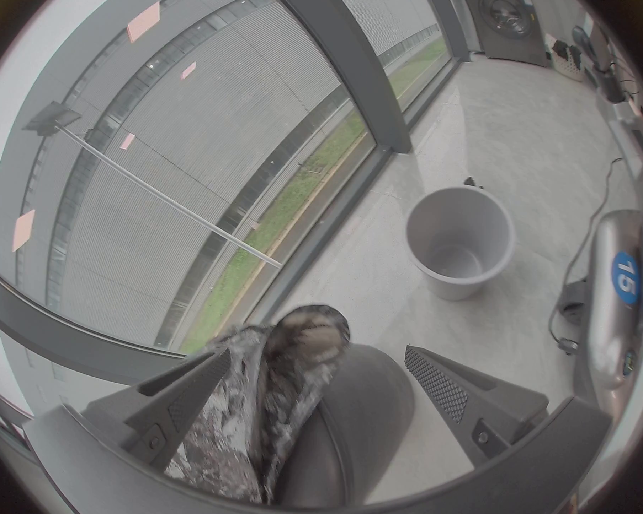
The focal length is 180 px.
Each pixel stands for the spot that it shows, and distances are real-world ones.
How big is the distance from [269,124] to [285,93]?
5.05 inches

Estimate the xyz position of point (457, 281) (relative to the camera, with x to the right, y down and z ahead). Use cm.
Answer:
(23.7, 4.2, 27.7)

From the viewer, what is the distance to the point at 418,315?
0.49 meters

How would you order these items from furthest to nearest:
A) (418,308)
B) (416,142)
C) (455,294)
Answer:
(416,142) > (418,308) > (455,294)

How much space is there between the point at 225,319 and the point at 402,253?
773 mm

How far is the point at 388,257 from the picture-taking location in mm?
629

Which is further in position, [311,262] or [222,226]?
[311,262]

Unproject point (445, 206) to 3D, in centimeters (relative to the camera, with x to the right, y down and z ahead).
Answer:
(30.0, -12.2, 39.2)

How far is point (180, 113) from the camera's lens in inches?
13.86

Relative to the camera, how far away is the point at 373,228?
71.3 centimetres

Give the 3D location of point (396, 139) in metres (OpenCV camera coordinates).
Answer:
(0.345, -0.541, 0.731)

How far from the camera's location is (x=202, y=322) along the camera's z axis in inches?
26.56

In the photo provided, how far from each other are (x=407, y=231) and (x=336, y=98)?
64.7cm

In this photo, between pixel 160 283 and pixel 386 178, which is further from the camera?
pixel 386 178

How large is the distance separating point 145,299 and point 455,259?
1.04 m

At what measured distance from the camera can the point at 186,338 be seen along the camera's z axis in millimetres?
650

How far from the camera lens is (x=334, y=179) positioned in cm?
79.0

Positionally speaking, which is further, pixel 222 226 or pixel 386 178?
pixel 386 178

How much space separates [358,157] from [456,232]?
0.58 m

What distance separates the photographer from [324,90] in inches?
22.33

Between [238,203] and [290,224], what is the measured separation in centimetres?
23.4

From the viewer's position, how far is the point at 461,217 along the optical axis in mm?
402

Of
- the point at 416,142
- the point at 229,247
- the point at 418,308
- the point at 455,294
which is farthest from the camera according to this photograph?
the point at 416,142
